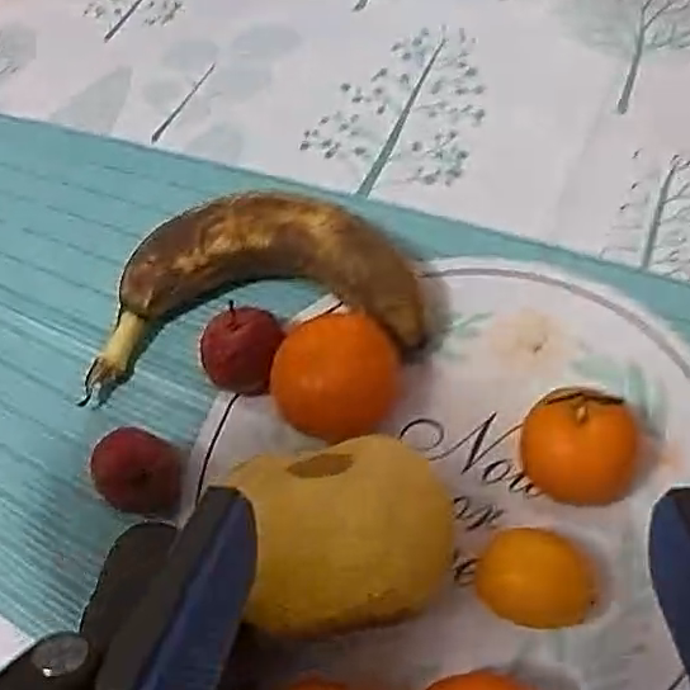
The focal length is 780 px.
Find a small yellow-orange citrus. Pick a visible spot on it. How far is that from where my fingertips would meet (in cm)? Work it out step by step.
Where the fingertips would meet: pixel (458, 510), depth ≈ 12.9 cm
Small yellow-orange citrus: pixel (534, 576), depth ≈ 22.0 cm
Forward = object depth − fingertip depth = 22.0 − 12.9 = 9.1 cm
Right of the fingertips ≈ 2.4 cm
Down from the fingertips ≈ 4.7 cm
Total distance = √(forward² + right² + down²) = √(9.1² + 2.4² + 4.7²) = 10.5 cm
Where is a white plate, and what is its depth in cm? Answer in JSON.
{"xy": [683, 438], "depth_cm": 26.6}
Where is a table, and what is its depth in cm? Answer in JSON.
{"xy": [450, 20], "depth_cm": 41.3}
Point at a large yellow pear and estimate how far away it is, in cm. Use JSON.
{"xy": [340, 534], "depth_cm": 19.6}
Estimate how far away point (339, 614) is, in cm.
19.3
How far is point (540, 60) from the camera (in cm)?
38.7
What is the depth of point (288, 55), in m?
0.409
